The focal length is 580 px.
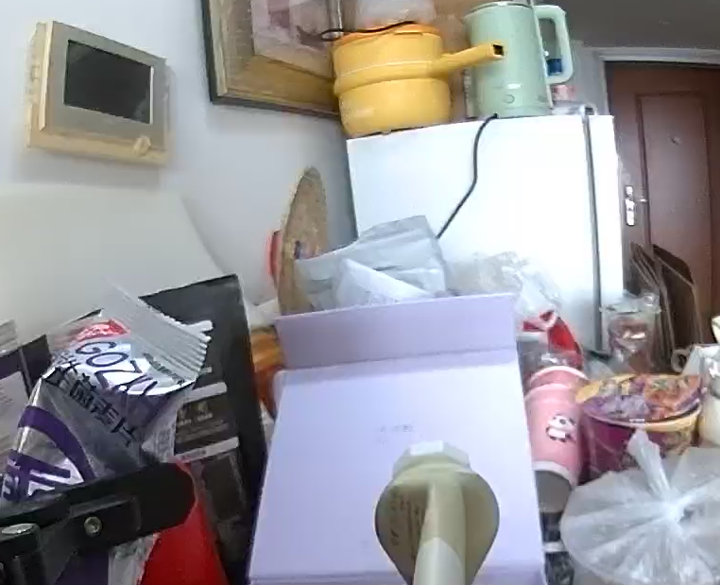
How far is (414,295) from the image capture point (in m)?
0.65

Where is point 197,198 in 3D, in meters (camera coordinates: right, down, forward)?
(-0.235, -0.144, 0.823)

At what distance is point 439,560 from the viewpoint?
93 millimetres

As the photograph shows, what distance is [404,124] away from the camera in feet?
3.57

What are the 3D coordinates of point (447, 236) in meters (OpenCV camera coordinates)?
(0.161, -0.107, 1.090)

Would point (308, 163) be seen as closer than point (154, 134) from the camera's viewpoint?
No

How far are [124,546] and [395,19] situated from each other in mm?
1054

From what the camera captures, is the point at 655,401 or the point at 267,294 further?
the point at 267,294

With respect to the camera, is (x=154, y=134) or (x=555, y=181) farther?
(x=555, y=181)

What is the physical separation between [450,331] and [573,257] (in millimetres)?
594

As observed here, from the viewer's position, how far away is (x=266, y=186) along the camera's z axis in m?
1.01

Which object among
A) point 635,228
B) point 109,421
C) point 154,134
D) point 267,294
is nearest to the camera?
point 109,421

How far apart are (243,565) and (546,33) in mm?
1068

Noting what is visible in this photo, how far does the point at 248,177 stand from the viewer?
95.6 cm

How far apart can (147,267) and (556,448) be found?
523mm

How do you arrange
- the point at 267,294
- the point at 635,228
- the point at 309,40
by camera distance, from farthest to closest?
1. the point at 635,228
2. the point at 309,40
3. the point at 267,294

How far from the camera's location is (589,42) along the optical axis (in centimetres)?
331.5

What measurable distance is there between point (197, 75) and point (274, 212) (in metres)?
0.29

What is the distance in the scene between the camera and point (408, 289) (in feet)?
2.14

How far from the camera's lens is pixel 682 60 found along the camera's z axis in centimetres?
316.9

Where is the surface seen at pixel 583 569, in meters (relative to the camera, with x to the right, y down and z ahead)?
(0.140, 0.169, 0.314)

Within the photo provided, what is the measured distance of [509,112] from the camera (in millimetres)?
1044

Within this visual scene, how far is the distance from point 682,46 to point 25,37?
372.7cm
